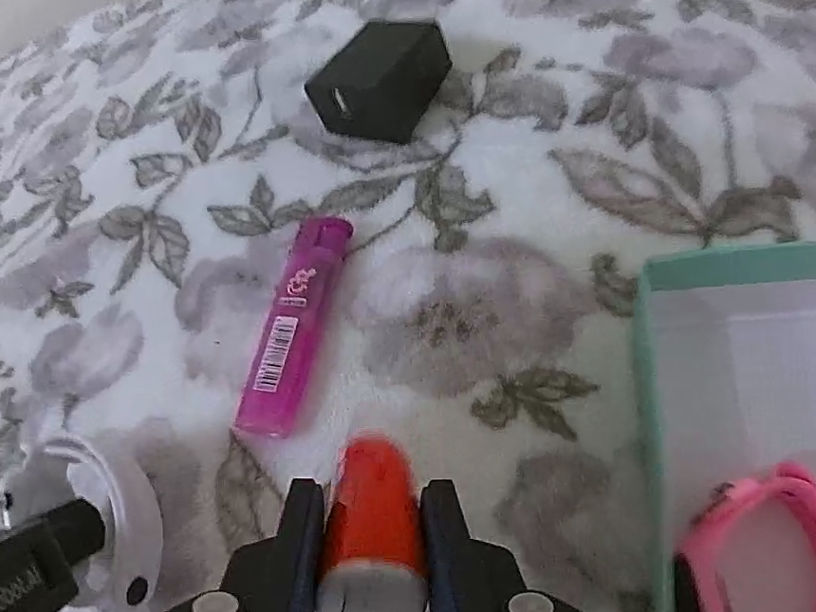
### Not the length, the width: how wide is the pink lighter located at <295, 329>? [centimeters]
approximately 2.1 cm

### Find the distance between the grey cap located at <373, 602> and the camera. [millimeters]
approximately 89 mm

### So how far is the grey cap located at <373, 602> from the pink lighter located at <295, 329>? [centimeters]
approximately 11.7 cm

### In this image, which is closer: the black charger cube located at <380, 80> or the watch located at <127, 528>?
the watch

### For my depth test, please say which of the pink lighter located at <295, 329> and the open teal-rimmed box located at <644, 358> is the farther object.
the pink lighter

